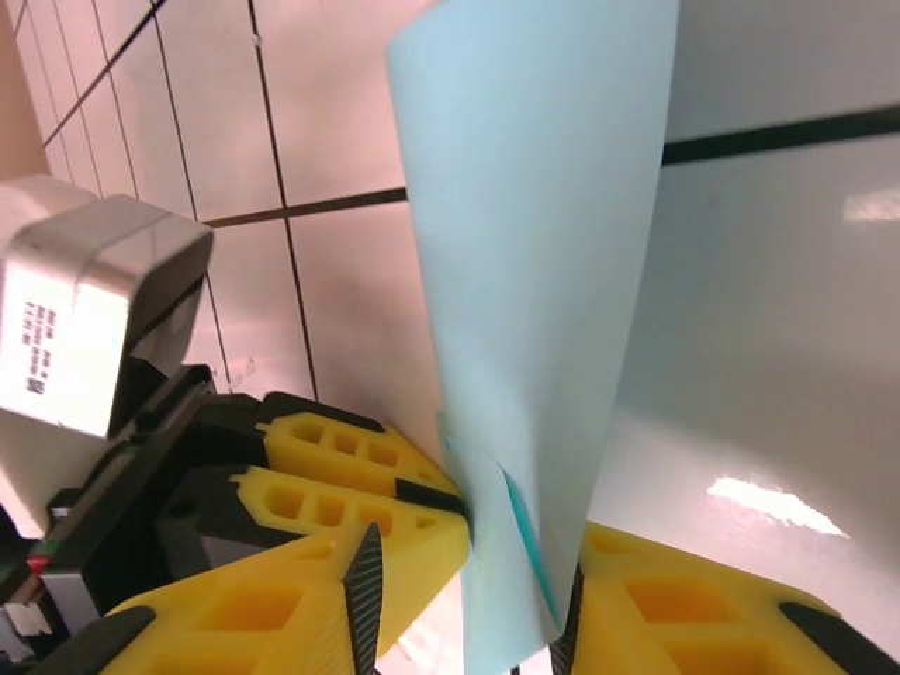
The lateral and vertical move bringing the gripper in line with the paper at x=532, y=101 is 1.5 cm right and 6.6 cm up.
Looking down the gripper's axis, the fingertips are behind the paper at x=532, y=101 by 5.8 cm.
